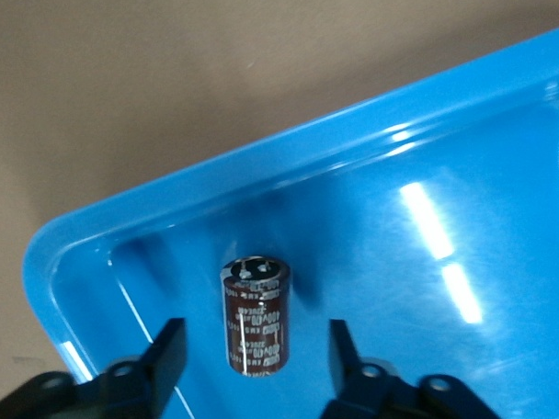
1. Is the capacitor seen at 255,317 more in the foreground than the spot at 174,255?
yes
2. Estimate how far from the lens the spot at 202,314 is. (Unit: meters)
0.180
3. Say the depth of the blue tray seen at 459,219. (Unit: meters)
0.153
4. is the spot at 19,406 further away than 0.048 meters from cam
yes
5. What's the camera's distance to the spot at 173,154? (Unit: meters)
0.161
